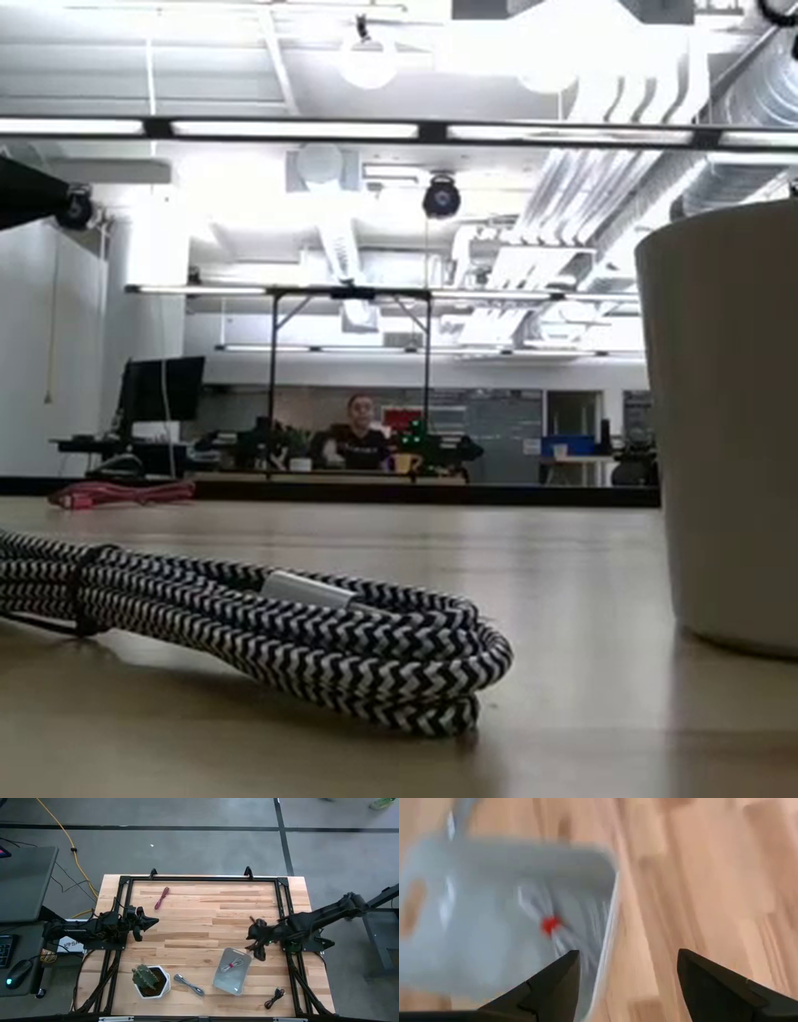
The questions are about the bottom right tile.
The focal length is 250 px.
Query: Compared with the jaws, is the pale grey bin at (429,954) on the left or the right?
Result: For the pale grey bin at (429,954), it's left.
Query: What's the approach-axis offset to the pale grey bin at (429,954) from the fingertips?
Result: Roughly 158mm ahead of the tips.
